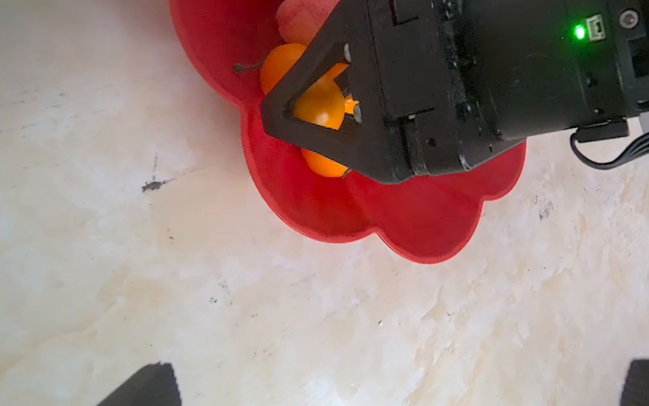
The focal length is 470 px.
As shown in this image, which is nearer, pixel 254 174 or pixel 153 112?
pixel 254 174

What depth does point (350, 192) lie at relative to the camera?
26.0cm

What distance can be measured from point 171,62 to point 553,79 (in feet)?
0.605

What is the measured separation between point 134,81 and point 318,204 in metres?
0.103

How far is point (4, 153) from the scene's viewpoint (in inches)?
8.22

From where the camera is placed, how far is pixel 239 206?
259 mm

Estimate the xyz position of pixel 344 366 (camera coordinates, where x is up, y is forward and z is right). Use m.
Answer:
(-0.084, 0.287, 0.014)

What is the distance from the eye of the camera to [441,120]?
0.138 metres

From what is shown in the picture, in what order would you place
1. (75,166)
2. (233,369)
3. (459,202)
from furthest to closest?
(459,202) → (233,369) → (75,166)

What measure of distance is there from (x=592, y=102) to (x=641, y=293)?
0.463m

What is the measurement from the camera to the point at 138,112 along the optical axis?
23.5cm

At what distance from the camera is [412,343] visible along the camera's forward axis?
1.034ft

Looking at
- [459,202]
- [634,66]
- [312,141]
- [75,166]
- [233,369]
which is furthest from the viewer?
[459,202]

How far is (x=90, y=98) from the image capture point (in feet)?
0.738

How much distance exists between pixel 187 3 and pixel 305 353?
177 millimetres

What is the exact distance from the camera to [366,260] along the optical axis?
0.981 ft

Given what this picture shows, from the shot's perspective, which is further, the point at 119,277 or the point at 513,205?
the point at 513,205

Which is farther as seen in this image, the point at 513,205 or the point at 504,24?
the point at 513,205

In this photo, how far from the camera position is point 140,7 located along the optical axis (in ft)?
0.777

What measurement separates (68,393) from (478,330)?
0.821ft

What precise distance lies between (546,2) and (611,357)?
0.425 meters

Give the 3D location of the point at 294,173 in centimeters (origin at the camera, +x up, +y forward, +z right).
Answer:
(1.6, 24.2, -1.3)

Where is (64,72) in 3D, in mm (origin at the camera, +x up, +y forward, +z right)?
(55, 220, -112)
